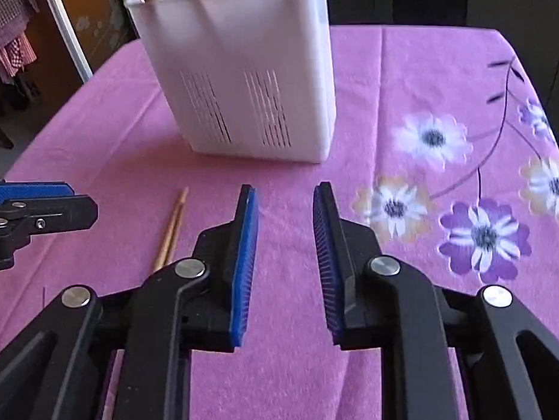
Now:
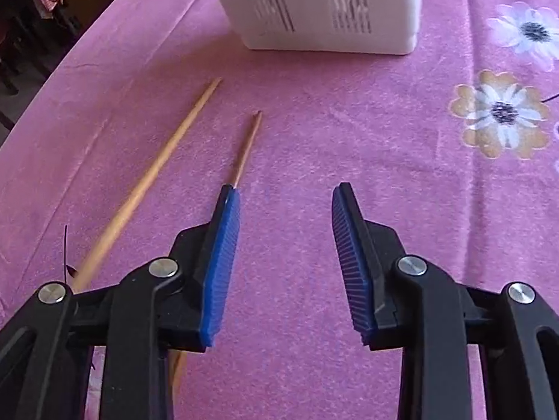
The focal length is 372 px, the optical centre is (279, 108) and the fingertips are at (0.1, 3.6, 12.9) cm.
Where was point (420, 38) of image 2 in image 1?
[333, 148]
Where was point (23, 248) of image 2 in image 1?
[4, 303]
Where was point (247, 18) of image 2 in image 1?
[194, 128]
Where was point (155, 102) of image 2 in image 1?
[118, 192]
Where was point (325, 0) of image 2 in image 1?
[254, 121]
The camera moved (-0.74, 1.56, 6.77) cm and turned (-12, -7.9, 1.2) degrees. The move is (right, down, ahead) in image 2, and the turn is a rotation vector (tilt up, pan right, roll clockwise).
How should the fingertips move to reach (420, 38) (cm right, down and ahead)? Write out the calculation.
In image 1: (333, 148)
Lens distortion: too large to triangulate
Depth by eye ≈ 24.4 cm
Right of the camera ≈ 9.9 cm
Down from the camera ≈ -4.9 cm
Offset = (right, down, depth) - fingertips = (9.9, -4.9, 24.4) - (0.1, 3.6, 12.9) = (9.8, -8.5, 11.5) cm
Between the fingers? no
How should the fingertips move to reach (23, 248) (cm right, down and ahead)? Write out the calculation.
In image 1: (4, 303)
Lens distortion: too large to triangulate
Depth by eye ≈ 21.9 cm
Right of the camera ≈ -19.6 cm
Down from the camera ≈ 10.7 cm
Offset = (right, down, depth) - fingertips = (-19.6, 10.7, 21.9) - (0.1, 3.6, 12.9) = (-19.7, 7.1, 9.0) cm
Between the fingers? no
